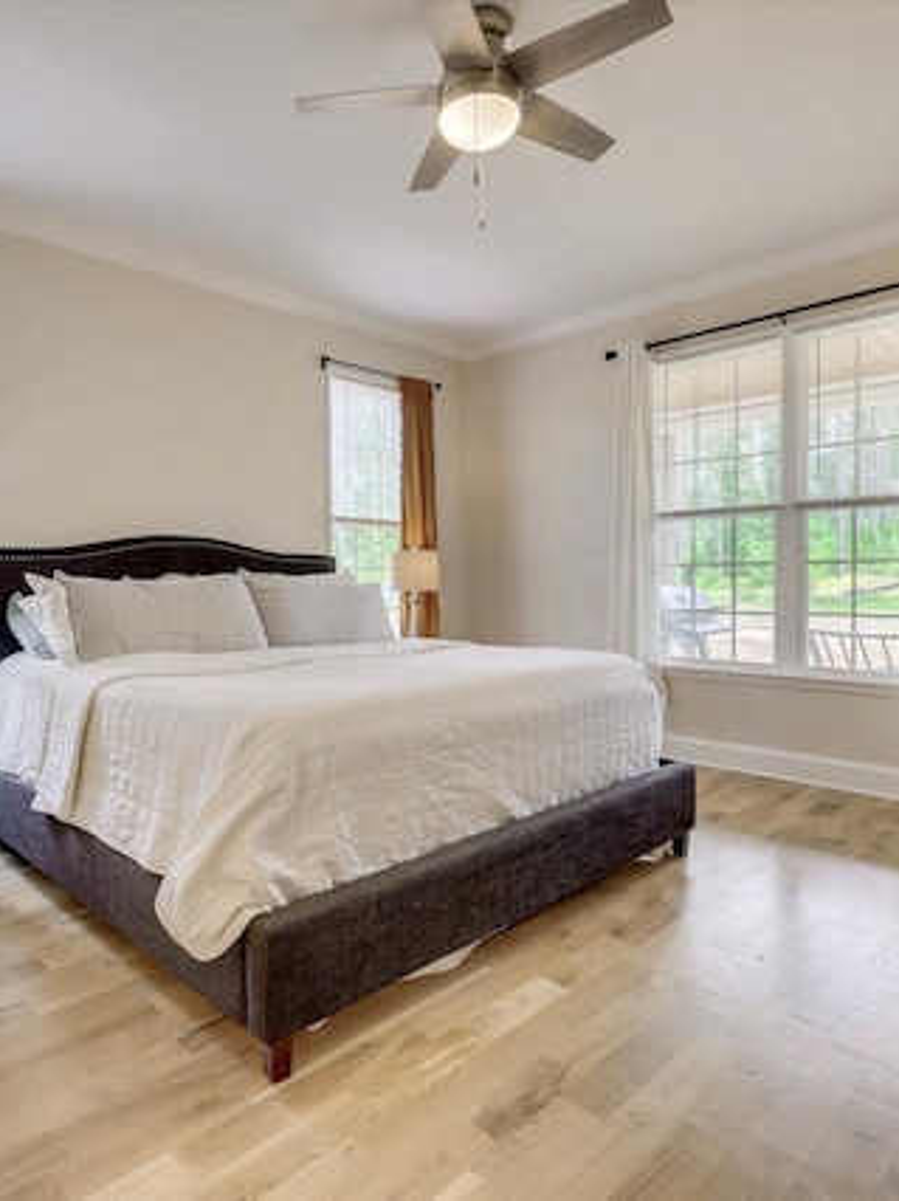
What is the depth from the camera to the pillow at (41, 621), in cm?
298.4
